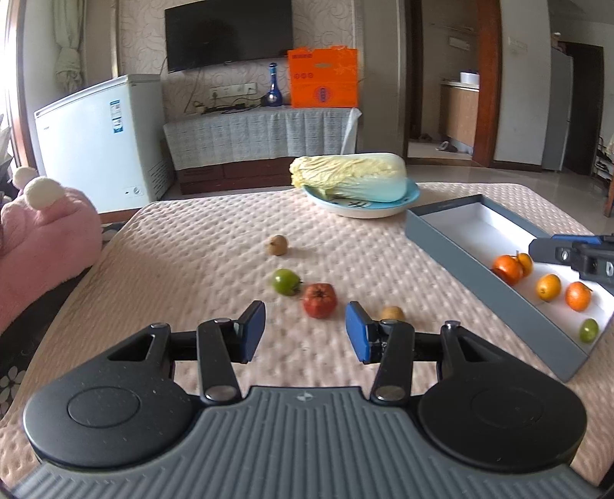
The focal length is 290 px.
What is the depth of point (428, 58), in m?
2.763
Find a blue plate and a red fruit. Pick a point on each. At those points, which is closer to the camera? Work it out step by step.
Blue plate: at (393, 208), depth ≈ 40.7 cm
Red fruit: at (318, 298), depth ≈ 25.6 cm
Comparison: 25.6 < 40.7
Answer: red fruit
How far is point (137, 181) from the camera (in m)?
1.486
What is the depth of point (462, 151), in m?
2.801
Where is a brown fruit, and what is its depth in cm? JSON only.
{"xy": [278, 245], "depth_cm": 35.8}
